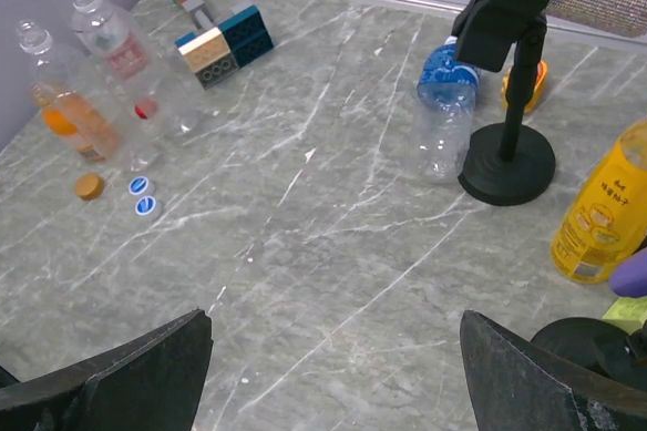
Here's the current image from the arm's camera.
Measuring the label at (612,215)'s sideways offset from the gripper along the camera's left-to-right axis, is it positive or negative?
positive
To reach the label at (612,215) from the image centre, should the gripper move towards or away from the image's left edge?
away from
